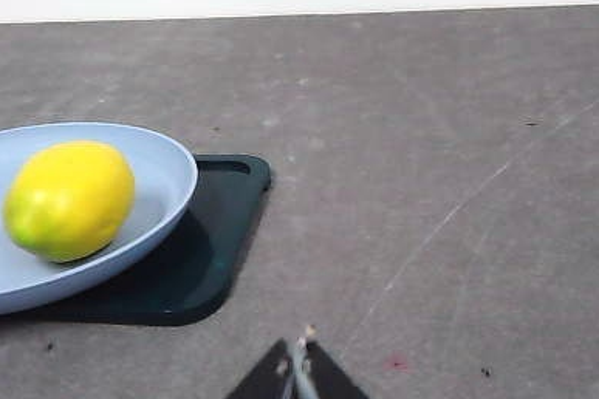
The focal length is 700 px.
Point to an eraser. I can't see the eraser here.
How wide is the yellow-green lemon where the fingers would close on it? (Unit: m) Approximately 0.056 m.
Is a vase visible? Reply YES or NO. NO.
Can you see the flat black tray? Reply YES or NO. YES.
